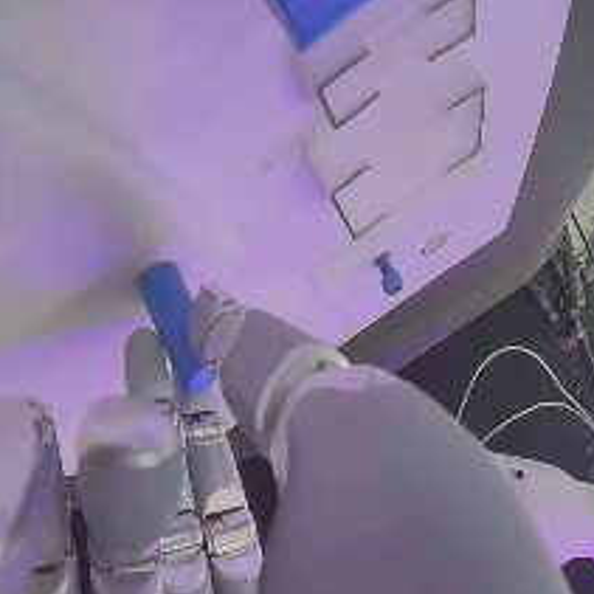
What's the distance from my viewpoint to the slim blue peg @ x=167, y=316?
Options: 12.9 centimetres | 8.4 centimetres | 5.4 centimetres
12.9 centimetres
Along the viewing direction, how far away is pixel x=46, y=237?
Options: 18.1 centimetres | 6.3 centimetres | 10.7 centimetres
10.7 centimetres
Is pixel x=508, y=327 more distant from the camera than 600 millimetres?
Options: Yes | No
Yes
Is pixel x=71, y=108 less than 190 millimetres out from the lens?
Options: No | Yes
Yes
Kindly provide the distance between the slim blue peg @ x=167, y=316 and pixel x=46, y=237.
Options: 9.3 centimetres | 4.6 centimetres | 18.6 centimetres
4.6 centimetres
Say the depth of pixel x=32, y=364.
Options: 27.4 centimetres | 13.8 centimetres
13.8 centimetres
